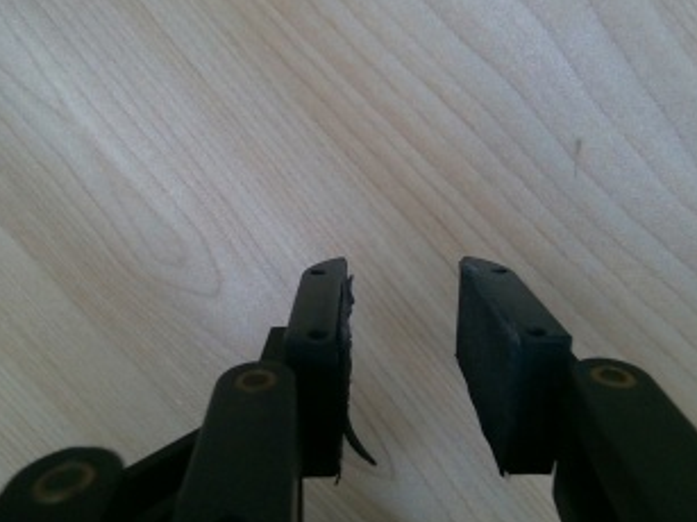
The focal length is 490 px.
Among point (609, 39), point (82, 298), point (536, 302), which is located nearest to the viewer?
point (536, 302)

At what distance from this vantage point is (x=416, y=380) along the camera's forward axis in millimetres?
145

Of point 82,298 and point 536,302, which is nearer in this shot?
point 536,302

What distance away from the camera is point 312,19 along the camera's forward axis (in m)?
0.134

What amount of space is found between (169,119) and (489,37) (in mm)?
91

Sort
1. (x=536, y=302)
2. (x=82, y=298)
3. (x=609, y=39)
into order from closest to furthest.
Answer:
(x=536, y=302) → (x=609, y=39) → (x=82, y=298)

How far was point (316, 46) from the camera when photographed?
0.135 meters

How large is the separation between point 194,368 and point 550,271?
10.9 cm

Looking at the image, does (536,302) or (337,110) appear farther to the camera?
(337,110)

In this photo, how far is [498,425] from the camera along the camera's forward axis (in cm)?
7.9

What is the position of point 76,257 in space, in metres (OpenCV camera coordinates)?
(-0.082, -0.001, 0.149)

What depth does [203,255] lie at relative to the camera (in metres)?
0.146

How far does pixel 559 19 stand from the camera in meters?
0.129

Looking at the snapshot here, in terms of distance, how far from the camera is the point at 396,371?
0.145 metres

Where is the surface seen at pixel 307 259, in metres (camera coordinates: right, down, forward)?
(-0.012, 0.000, 0.143)

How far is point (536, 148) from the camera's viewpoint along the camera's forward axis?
13.3 centimetres

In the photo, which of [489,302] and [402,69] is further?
[402,69]

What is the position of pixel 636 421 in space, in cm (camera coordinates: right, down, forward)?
(3.6, 2.0, 6.0)

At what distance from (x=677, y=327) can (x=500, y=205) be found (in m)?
0.062

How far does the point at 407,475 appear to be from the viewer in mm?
150

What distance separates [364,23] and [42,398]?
0.149 meters

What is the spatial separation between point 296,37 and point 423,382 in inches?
4.11

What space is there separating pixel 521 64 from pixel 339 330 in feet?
0.313
